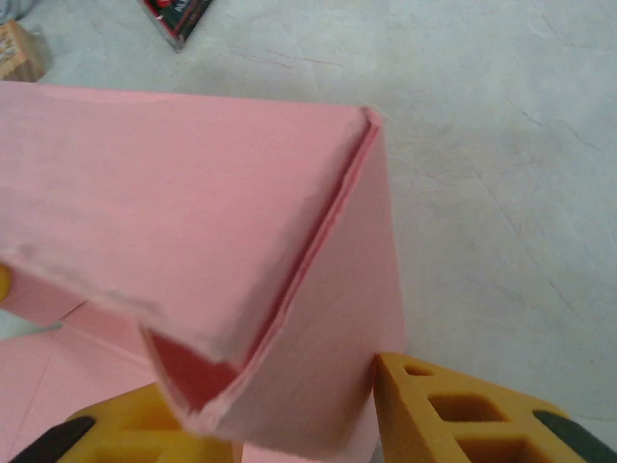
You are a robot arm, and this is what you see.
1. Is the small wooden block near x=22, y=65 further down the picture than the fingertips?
No.
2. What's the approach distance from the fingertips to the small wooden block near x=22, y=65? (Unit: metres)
0.214m.
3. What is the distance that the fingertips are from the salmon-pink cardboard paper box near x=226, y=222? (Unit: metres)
0.053m.
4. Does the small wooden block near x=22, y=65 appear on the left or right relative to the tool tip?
Left.
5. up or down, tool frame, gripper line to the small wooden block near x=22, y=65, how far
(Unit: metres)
Up by 0.062m.
